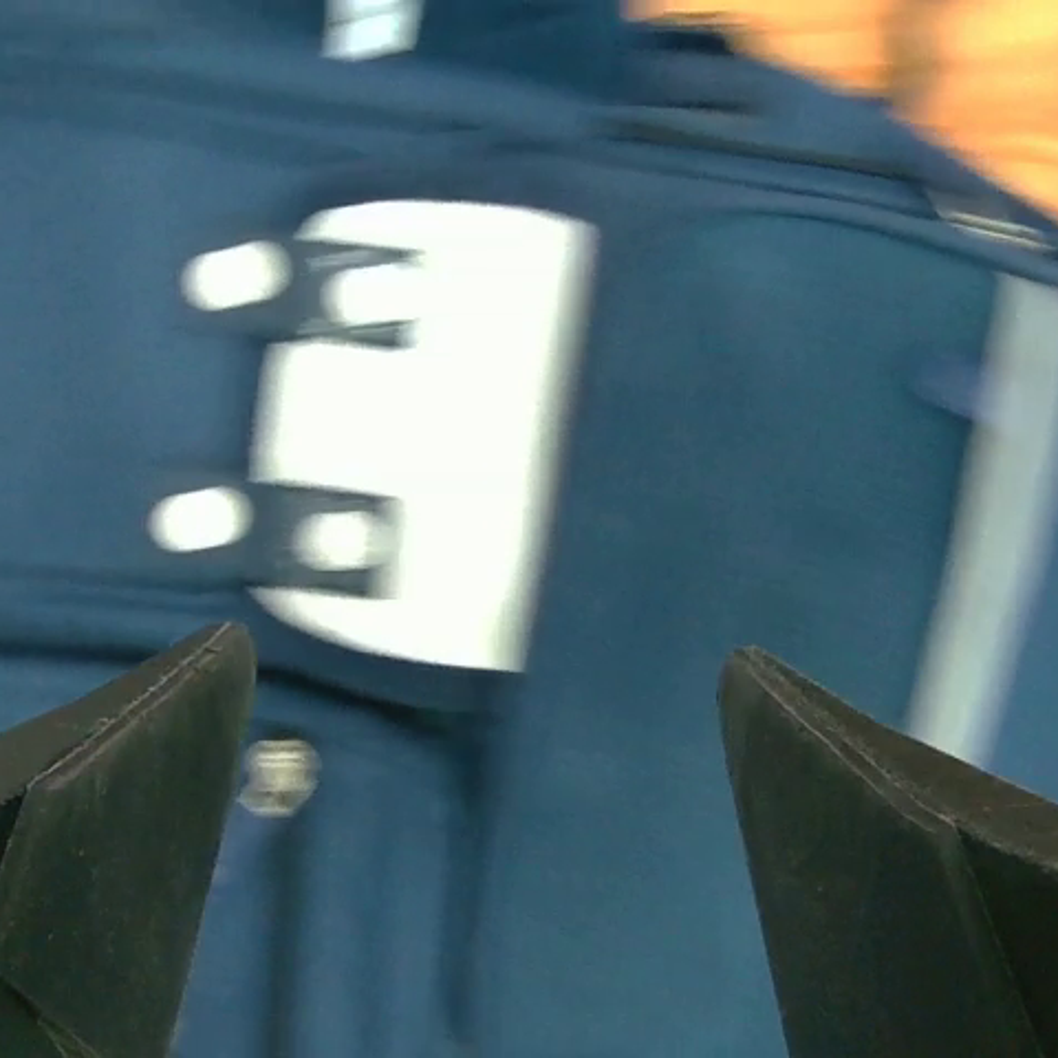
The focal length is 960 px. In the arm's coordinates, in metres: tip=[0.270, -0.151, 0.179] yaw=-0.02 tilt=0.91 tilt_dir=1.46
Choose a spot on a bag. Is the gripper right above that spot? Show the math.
Bag: pixel (505, 358)
Where the gripper would land: (448, 624)
Error right in the image ≈ 0.013 m
Error up in the image ≈ 0.064 m
Image right, in the arm's axes = (cos(yaw), sin(yaw)) = (cos(-0.02), sin(-0.02)) = (1.000, -0.020)
Image up, in the arm's axes = (-sin(yaw), cos(yaw)) = (0.020, 1.000)
Move = error right × image right + error up × image up = 0.013 × (1.000, -0.020) + 0.064 × (0.020, 1.000) = (0.014, 0.064) m
Goal = tip + move = (0.270, -0.151) + (0.014, 0.064) = (0.284, -0.087) m
Distance to move = √(0.014² + 0.064²) = 0.066 m
Lined up (within 0.02 m)? 0.066 ≥ 0.02, so no
